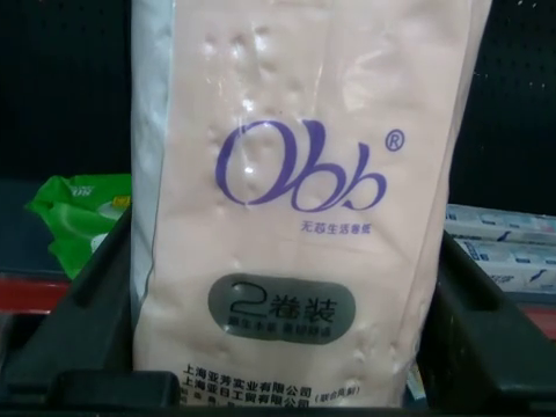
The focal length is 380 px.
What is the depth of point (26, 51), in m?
0.510
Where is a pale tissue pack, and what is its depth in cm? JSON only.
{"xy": [528, 268], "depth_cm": 43.6}
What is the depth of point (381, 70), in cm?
6.7
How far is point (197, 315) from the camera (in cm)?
7.9
